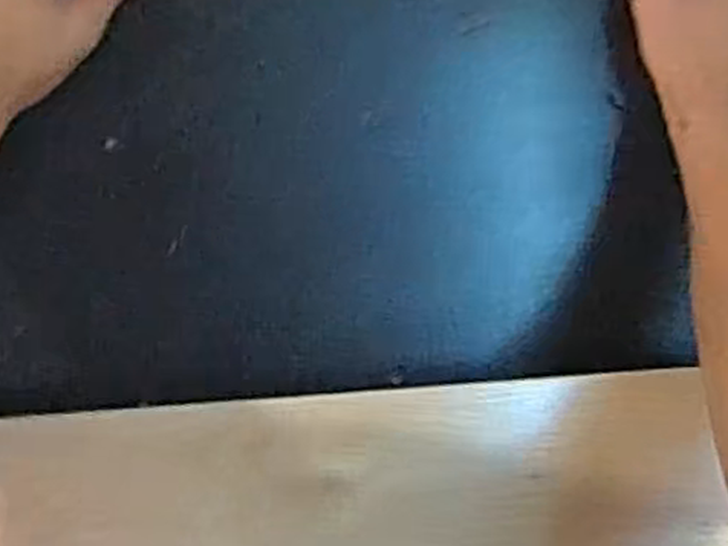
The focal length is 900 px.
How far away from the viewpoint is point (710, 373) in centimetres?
43.3

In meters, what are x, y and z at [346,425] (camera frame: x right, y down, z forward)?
(-0.010, 0.076, 0.433)

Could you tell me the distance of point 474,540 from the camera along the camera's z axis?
1.483ft

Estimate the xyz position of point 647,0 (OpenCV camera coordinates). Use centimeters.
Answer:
(14.9, -14.4, 51.2)

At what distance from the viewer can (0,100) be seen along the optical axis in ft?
1.39

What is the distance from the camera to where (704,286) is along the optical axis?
45.7 cm

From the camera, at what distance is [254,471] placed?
425mm

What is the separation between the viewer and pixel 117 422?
16.29 inches

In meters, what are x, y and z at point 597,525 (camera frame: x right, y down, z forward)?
(0.118, 0.131, 0.466)

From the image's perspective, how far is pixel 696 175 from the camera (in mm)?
485

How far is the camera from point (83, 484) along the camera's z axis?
410mm

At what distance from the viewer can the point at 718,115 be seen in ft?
1.60
